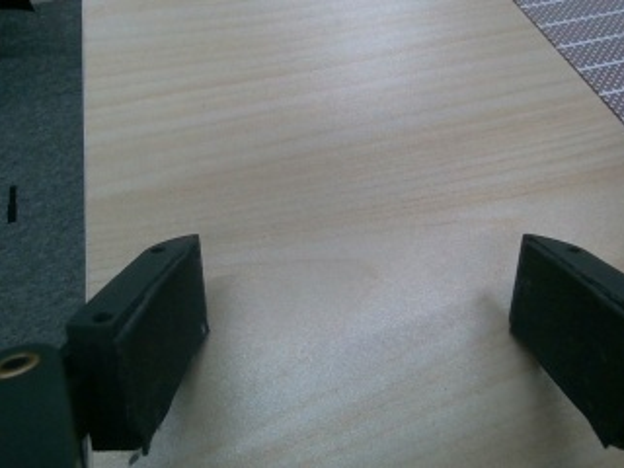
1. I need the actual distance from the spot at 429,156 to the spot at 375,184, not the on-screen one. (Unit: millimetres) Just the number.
20
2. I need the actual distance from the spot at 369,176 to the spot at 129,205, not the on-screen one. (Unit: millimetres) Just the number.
69
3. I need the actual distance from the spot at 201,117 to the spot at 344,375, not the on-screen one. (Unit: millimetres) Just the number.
91
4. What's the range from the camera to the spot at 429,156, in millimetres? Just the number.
129
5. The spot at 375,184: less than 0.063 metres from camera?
Nope.
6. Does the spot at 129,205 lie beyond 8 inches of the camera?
Nope.
